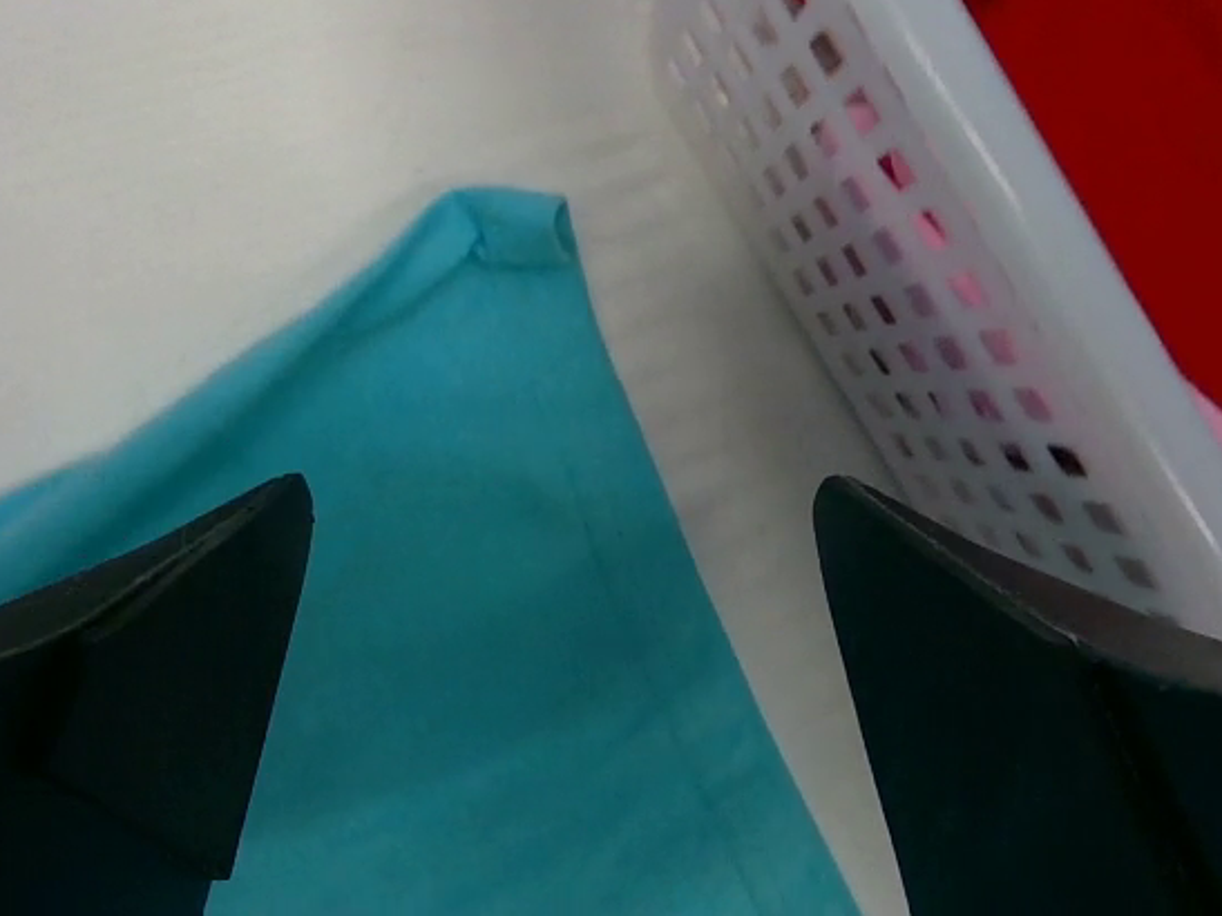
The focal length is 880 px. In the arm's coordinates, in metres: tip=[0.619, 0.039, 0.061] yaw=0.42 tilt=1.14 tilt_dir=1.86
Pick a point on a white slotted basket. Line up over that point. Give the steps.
White slotted basket: pixel (836, 90)
Where the gripper would land: (514, 520)
Offset right in the picture ≈ 0.034 m
Offset up in the picture ≈ 0.061 m
Picture right, in the arm's axes = (cos(yaw), sin(yaw)) = (cos(0.42), sin(0.42)) = (0.913, 0.408)
Picture up, in the arm's axes = (-sin(yaw), cos(yaw)) = (-0.408, 0.913)
Move = offset right * picture right + offset up * picture up = 0.034 * (0.913, 0.408) + 0.061 * (-0.408, 0.913) = (0.006, 0.070) m
New position = tip + move = (0.619, 0.039) + (0.006, 0.070) = (0.625, 0.109) m
Length of the move = sqrt(0.006^2 + 0.070^2) = 0.070 m
Lined up before moving (within 0.02 m)? 0.070 >= 0.02, so no
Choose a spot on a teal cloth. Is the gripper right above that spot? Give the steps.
Teal cloth: pixel (519, 727)
Where the gripper would land: (514, 520)
Offset right in the picture ≈ 0.003 m
Offset up in the picture ≈ -0.041 m
Picture right, in the arm's axes = (cos(yaw), sin(yaw)) = (cos(0.42), sin(0.42)) = (0.913, 0.408)
Picture up, in the arm's axes = (-sin(yaw), cos(yaw)) = (-0.408, 0.913)
Move = offset right * picture right + offset up * picture up = 0.003 * (0.913, 0.408) + (-0.041) * (-0.408, 0.913) = (0.019, -0.036) m
New position = tip + move = (0.619, 0.039) + (0.019, -0.036) = (0.638, 0.003) m
Length of the move = sqrt(0.019^2 + (-0.036)^2) = 0.041 m
Lined up (within 0.02 m)? 0.041 >= 0.02, so no
